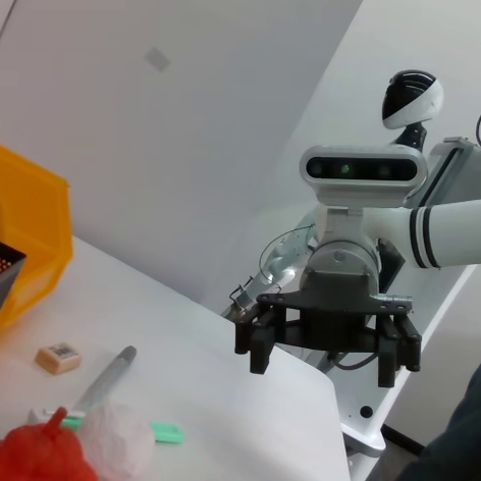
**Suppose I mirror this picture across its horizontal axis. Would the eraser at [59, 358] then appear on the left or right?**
left

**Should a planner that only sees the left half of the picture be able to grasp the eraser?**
yes

